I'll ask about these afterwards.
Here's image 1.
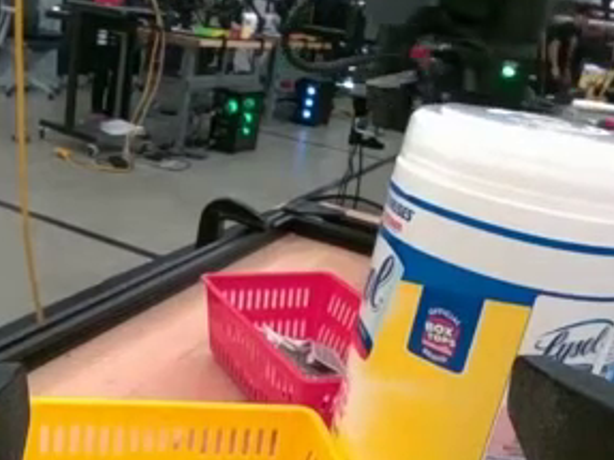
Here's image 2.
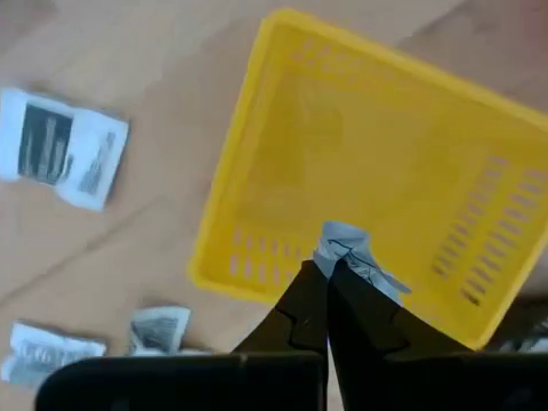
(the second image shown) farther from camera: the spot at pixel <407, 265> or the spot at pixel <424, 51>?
spot at pixel <407, 265>
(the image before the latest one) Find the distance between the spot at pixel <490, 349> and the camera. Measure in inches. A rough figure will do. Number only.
11
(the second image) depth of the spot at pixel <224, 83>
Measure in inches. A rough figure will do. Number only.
7
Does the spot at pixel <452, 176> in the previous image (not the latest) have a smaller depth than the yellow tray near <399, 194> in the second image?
no
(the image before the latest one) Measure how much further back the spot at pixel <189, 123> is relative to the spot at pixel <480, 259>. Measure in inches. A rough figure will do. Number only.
146
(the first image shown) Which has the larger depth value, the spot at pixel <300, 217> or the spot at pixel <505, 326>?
spot at pixel <300, 217>
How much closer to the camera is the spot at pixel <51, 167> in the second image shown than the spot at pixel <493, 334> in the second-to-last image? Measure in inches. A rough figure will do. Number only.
3
